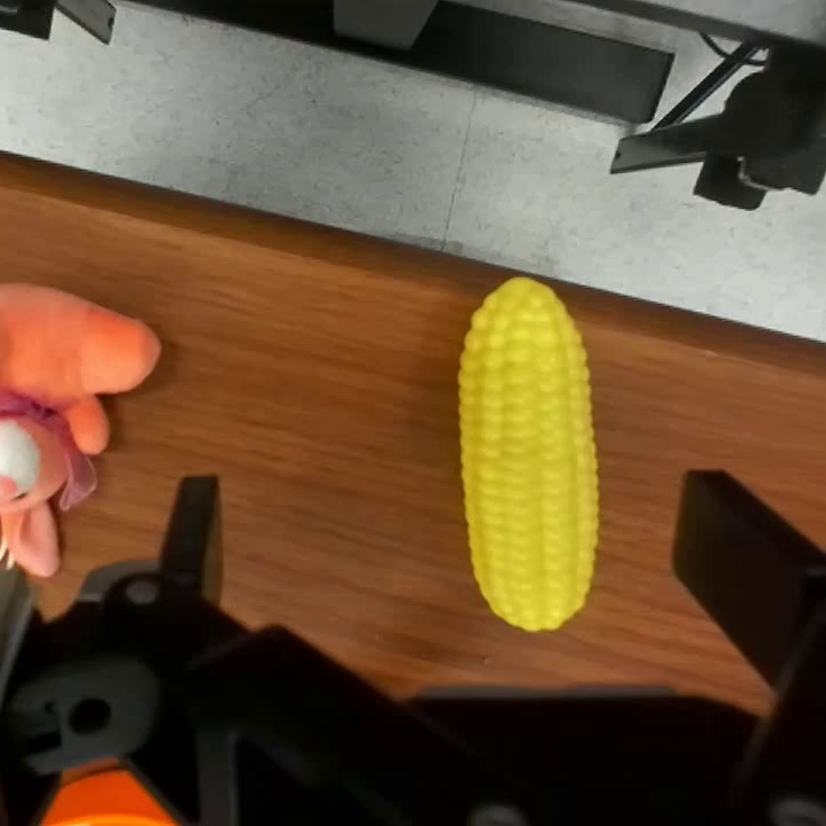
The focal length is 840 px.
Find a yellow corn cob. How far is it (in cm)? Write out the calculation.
Location: (529, 459)
Edges: (518, 277), (539, 631)
Apparent size = sqrt((539 - 518)**2 + (631 - 277)**2) = 355 px
Actual size ~ 8.9 cm
Depth = focal length * actual size / apparent size = 840 * 8.9 / 355 = 21.1 cm
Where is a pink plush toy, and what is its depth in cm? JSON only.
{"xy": [25, 343], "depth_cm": 21.2}
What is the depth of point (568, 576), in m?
0.208
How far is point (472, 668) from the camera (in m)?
0.256
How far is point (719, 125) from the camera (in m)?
0.296
